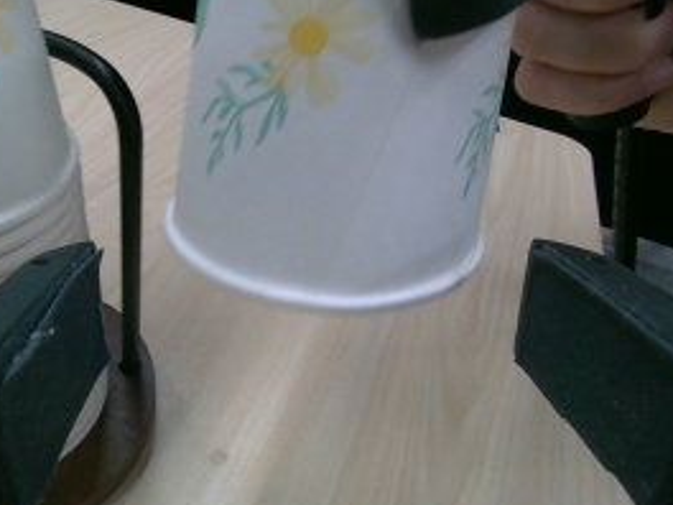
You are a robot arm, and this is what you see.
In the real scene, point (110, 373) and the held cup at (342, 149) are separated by 15.4 cm, point to point.
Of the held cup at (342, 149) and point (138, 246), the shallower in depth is the held cup at (342, 149).
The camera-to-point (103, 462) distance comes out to 17.5 cm.
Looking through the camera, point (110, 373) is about 19.9 cm away.
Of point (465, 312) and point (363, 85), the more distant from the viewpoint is point (465, 312).
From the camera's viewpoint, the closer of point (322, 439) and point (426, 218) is point (426, 218).
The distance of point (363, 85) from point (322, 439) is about 16.7 cm.
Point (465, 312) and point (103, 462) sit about 19.2 cm from each other.
